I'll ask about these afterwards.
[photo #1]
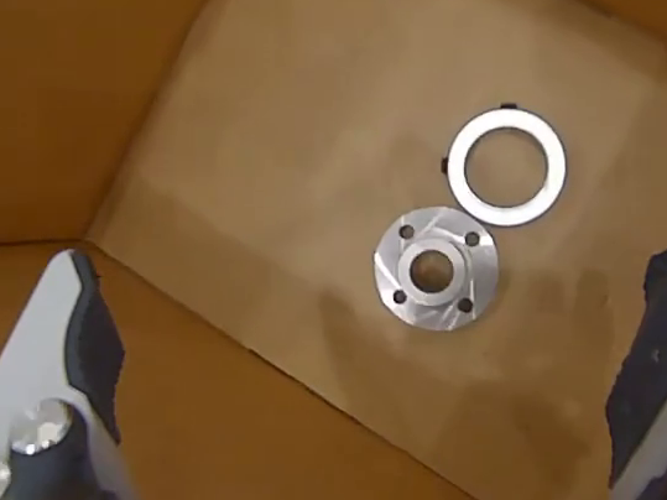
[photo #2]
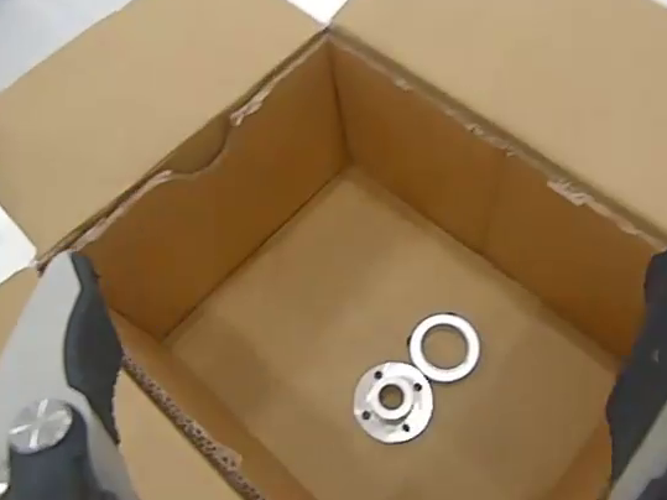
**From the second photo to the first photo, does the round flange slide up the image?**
yes

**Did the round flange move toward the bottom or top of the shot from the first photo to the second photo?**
bottom

